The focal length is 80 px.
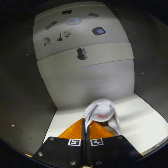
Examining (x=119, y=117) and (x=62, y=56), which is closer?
(x=119, y=117)

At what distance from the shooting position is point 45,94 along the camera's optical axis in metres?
0.245

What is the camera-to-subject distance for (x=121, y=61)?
0.225m

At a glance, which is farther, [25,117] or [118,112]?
[118,112]

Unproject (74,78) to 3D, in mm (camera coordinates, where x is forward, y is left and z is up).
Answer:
(247, 31, 20)

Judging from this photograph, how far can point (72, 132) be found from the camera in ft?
0.276

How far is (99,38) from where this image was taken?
202 millimetres

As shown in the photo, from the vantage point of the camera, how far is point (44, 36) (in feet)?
0.635

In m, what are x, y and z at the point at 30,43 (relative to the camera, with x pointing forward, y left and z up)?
(0.177, 0.189, 0.163)

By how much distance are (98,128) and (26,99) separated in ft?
0.585

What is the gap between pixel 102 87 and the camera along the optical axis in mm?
259

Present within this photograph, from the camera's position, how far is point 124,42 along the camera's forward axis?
201 mm

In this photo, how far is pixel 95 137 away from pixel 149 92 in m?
0.218

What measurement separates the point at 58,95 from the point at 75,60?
15.4 cm

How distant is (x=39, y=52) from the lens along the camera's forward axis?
21.3 cm

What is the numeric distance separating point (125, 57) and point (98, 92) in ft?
0.569

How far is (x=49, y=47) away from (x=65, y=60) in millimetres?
84

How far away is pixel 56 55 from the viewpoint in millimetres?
219

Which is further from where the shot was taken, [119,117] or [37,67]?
[37,67]

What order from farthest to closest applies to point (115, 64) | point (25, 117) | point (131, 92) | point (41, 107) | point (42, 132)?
1. point (131, 92)
2. point (115, 64)
3. point (41, 107)
4. point (42, 132)
5. point (25, 117)

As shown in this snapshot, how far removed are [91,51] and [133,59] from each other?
155 mm

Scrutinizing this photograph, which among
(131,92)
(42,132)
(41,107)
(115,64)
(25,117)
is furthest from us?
(131,92)

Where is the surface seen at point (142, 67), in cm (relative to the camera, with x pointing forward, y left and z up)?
(18.3, -18.3, 6.1)
